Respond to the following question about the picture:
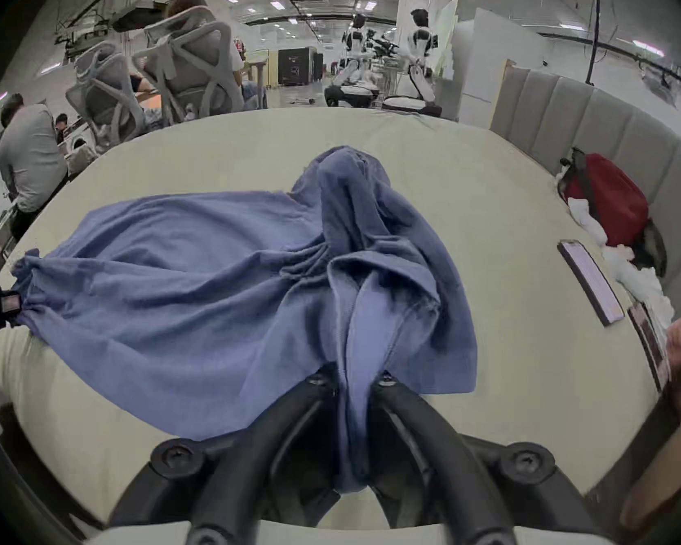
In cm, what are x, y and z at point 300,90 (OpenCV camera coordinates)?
(-106.8, -447.5, 453.4)

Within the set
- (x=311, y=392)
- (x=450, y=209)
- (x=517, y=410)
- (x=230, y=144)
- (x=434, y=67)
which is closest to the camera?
(x=311, y=392)

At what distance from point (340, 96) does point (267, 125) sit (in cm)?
303.4

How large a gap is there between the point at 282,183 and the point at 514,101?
96.3 centimetres

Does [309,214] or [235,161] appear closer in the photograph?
[309,214]

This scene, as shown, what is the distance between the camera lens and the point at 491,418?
12.1cm

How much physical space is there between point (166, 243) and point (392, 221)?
0.224 metres

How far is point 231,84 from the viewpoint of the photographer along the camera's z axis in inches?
31.35

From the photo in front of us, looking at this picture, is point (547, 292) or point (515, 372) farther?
point (547, 292)

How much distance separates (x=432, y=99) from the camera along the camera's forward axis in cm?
211.2

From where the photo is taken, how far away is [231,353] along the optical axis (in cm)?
13.8

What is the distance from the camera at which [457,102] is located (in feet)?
6.982

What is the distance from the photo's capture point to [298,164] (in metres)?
0.364

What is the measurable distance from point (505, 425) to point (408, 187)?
31.7 cm

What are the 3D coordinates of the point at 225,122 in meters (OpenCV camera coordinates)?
(-0.418, -0.521, 0.644)

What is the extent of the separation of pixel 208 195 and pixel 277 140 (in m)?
0.273

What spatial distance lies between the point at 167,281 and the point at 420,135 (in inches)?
25.54

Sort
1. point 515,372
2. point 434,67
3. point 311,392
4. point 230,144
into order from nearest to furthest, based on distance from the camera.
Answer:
point 311,392
point 515,372
point 230,144
point 434,67

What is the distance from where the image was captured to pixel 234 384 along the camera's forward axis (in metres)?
0.125

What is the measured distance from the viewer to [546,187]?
0.403m

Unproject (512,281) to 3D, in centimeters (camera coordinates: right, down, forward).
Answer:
(18.6, 1.1, 20.7)

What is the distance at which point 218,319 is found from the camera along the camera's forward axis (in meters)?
0.151
